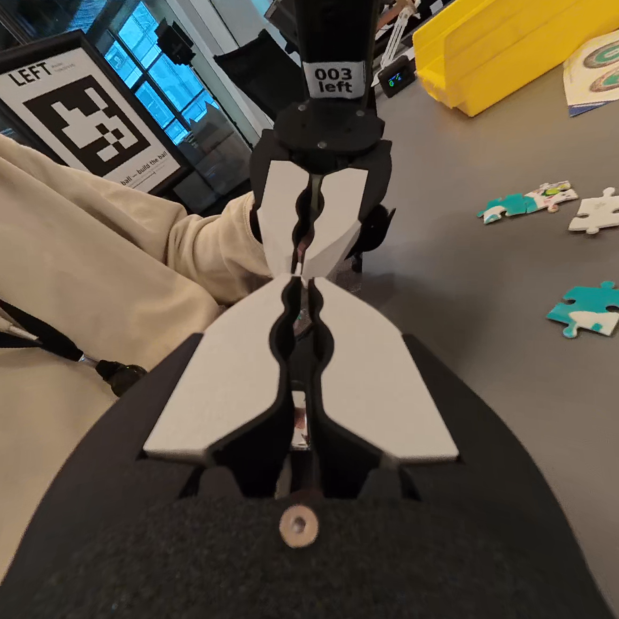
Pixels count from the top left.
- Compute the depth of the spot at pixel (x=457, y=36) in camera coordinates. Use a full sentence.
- The spot at pixel (x=457, y=36) sits 14.0 inches from the camera.
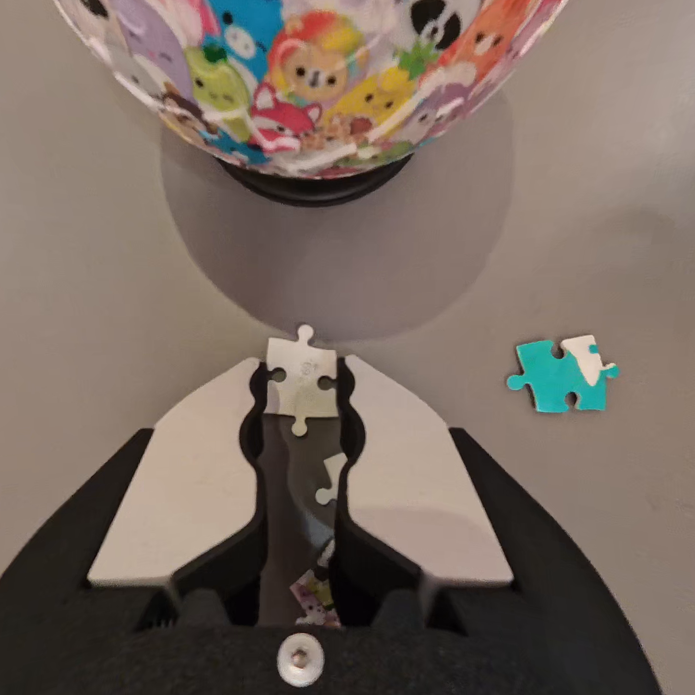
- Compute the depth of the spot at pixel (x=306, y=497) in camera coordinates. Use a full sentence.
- The spot at pixel (x=306, y=497) sits 5.4 inches from the camera.
